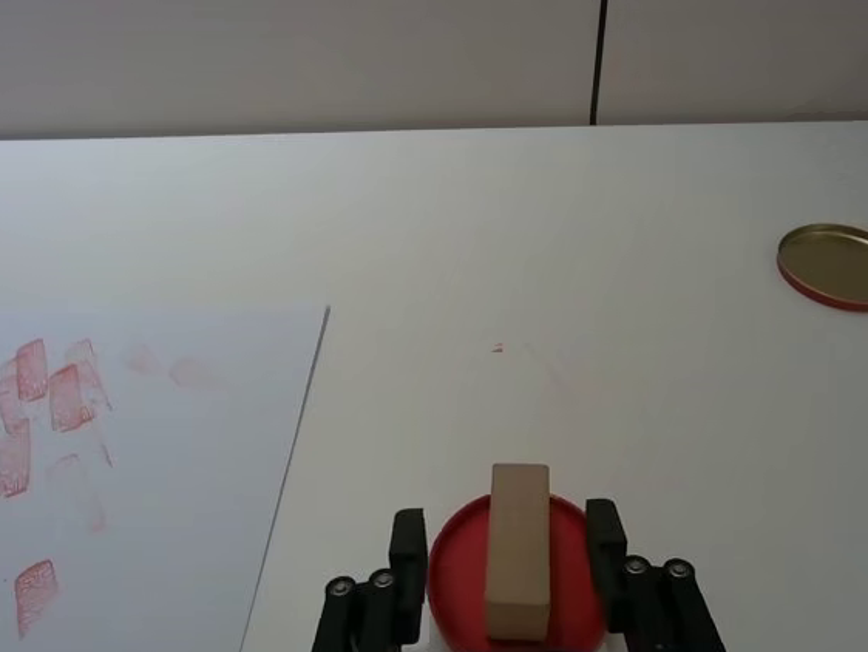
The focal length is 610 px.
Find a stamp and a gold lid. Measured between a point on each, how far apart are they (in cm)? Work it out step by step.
Stamp: pixel (519, 547), depth ≈ 16.8 cm
Gold lid: pixel (845, 264), depth ≈ 32.4 cm
Offset across the image ≈ 21.1 cm
Depth offset = 32.4 − 16.8 = 15.6 cm
Straight-line distance = √(offset across the image² + depth offset²) = √(21.1² + 15.6²) = 26.2 cm
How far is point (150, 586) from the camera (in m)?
0.221
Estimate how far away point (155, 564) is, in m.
0.227
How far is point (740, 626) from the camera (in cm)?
20.7
